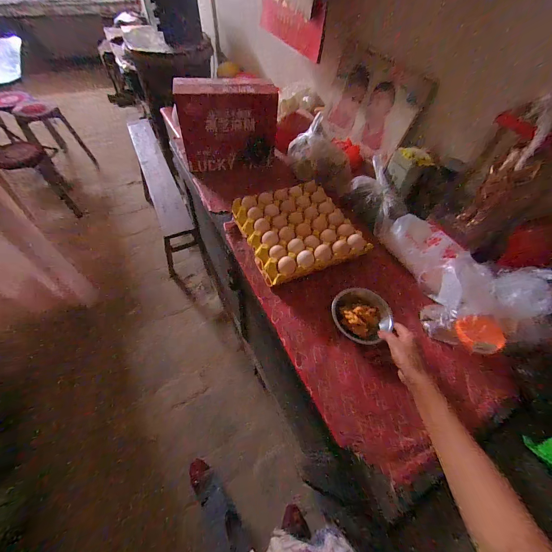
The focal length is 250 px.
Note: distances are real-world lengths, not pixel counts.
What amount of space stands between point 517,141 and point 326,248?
1.409ft

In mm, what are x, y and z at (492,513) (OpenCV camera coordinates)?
(263, 289, 307)

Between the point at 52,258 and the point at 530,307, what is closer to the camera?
the point at 530,307

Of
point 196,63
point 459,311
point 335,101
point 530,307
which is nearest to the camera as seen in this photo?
point 530,307

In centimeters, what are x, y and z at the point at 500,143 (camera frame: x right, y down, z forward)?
(47.9, -28.3, 53.9)

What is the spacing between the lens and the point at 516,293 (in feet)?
1.551

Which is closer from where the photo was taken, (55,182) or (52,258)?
(52,258)

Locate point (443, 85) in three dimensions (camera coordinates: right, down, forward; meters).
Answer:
(0.420, -0.478, 0.634)

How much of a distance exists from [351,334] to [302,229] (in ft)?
0.967

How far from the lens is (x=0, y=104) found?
66.45 inches

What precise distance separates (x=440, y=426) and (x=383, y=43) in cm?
99.9

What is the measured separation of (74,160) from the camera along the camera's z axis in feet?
7.173

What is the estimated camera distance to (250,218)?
2.269ft

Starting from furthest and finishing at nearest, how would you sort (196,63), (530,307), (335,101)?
(196,63), (335,101), (530,307)

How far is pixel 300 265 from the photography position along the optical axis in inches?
23.39

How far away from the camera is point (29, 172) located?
164.9cm

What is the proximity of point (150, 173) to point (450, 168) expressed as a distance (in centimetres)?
148.9

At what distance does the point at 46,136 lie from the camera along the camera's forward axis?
197.4cm

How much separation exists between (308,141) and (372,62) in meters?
0.312

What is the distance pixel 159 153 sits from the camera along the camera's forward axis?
5.105 feet

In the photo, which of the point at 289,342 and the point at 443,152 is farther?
the point at 443,152

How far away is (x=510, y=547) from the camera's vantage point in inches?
11.19

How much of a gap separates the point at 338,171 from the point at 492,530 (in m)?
0.786
